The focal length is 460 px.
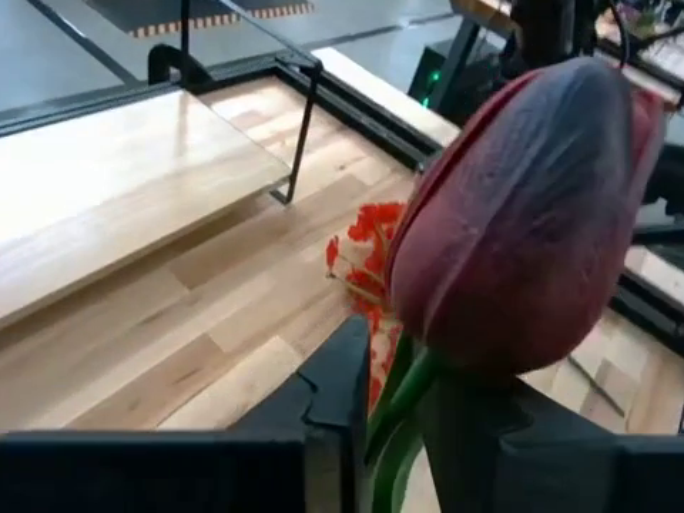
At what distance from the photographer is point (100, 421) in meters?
0.35

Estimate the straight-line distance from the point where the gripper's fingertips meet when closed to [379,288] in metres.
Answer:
0.38

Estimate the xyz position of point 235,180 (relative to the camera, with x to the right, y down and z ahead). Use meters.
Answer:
(-0.114, -0.082, 0.500)

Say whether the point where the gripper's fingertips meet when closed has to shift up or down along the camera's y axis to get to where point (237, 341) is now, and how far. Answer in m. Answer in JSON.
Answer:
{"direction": "down", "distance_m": 0.057}

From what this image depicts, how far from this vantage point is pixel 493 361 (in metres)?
0.07

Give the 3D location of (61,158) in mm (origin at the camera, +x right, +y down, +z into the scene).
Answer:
(-277, -97, 461)

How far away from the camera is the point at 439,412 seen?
8.3cm

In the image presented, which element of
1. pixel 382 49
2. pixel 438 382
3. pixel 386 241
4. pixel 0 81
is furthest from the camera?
pixel 382 49

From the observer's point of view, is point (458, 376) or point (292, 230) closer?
point (458, 376)

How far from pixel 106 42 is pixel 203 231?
7.851 ft

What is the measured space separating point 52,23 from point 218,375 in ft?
8.88

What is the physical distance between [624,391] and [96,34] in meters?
2.77

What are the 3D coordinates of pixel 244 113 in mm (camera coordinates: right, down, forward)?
(-141, -208, 674)

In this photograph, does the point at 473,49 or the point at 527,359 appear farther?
the point at 473,49

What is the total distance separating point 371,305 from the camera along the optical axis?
1.594 ft

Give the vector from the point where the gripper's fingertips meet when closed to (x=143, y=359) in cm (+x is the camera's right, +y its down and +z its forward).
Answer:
(-17.9, 6.7, 27.9)

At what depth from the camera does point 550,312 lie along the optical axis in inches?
2.81

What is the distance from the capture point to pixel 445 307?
7.5cm

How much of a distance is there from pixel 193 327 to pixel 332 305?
13.8cm

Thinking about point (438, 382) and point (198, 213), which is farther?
point (198, 213)

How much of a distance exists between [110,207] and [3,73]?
7.010 ft

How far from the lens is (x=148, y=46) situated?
8.028ft

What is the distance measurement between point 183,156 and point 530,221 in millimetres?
494

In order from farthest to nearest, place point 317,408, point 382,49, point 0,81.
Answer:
point 382,49, point 0,81, point 317,408

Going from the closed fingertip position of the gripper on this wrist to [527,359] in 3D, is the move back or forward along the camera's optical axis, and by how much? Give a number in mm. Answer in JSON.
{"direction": "back", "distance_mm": 35}

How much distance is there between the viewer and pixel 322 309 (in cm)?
47.0

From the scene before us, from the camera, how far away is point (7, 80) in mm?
1981
